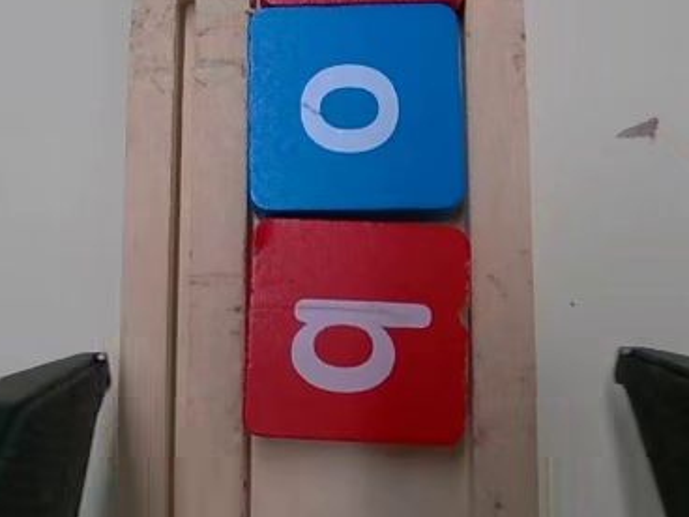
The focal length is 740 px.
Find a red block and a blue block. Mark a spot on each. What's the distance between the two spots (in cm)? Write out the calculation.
Red block: pixel (360, 339), depth ≈ 10.4 cm
Blue block: pixel (356, 87), depth ≈ 11.2 cm
Difference across the image ≈ 3.8 cm
Depth difference = 11.2 − 10.4 = 0.8 cm
Distance = √(difference across the image² + depth difference²) = √(3.8² + 0.8²) = 3.9 cm
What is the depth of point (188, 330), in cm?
11.6
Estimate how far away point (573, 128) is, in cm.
12.4
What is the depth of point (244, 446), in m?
0.113
